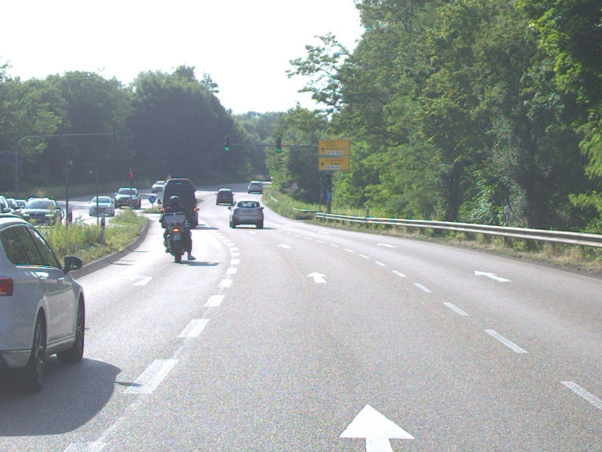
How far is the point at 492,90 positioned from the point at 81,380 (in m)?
45.4

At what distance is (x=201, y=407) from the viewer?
1282 cm

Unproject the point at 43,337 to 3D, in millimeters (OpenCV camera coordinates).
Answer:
(-2050, 880, 13503)

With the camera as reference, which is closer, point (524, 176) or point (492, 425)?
point (492, 425)

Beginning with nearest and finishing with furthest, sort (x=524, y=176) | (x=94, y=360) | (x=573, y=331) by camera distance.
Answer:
(x=94, y=360) → (x=573, y=331) → (x=524, y=176)

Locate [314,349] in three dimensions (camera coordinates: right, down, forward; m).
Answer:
(0.15, 1.30, 18.05)

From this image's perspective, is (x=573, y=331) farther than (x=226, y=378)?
Yes

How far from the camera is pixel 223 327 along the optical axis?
2105cm

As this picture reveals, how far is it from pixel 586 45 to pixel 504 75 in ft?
74.5

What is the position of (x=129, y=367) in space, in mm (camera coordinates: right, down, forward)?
(-1631, 1335, 16077)

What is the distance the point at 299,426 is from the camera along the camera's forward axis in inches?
465

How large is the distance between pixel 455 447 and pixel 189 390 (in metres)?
3.88

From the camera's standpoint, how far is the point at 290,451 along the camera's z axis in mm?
10569

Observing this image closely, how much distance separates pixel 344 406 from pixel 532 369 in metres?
3.30

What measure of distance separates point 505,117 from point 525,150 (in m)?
6.69

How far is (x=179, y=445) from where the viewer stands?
10.8 m

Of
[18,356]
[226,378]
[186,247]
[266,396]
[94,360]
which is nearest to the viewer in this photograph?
[18,356]

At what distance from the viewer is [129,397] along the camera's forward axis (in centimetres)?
1359

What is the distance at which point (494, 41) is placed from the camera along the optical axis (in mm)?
58652

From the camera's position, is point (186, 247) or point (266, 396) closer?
point (266, 396)

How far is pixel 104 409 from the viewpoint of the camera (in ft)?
42.0

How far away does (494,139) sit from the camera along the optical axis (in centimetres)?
6744

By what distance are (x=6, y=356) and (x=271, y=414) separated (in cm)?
198
